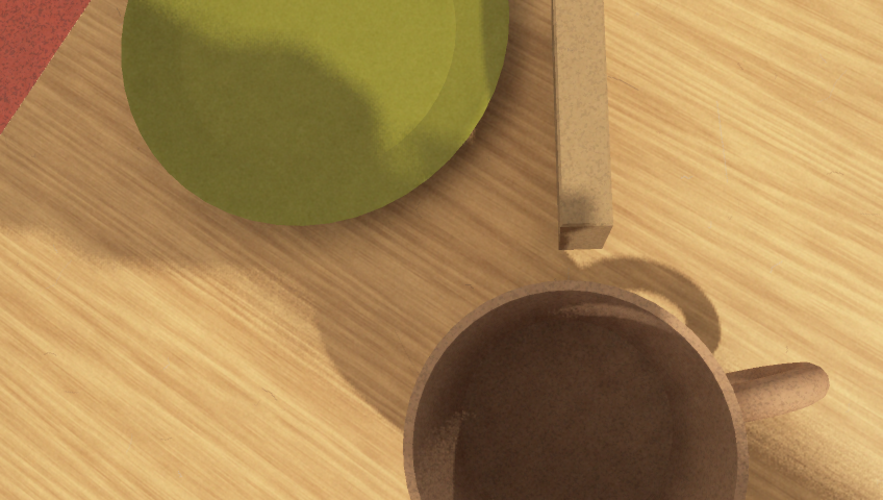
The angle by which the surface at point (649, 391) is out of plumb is 90 degrees.
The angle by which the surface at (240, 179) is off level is 23 degrees.
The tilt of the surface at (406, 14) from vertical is 90 degrees.
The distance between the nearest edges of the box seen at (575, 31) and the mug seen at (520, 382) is 19 millimeters.
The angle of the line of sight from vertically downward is 12 degrees.
